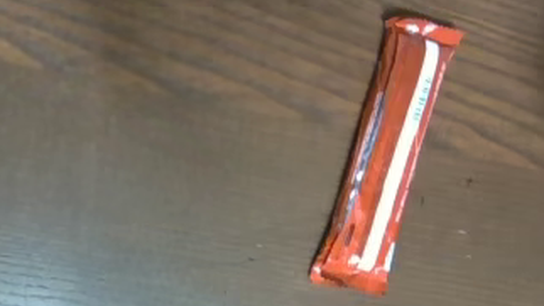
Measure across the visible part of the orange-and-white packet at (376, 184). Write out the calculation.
True size ≈ 17.9 cm
Edge pixels: (346, 286), (427, 19)
Size in pixels = √((427 − 346)² + (286 − 19)²) = 279 px
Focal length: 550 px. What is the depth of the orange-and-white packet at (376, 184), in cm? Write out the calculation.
Depth = focal length × true size / size in pixels = 550 × 17.9 / 279 = 35.3 cm
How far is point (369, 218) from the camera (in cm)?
34.5
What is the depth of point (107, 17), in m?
0.33
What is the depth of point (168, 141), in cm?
33.7
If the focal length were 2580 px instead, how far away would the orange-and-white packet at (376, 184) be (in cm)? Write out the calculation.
Depth = focal length × true size / size in pixels = 2580 × 17.9 / 279 = 165.5 cm
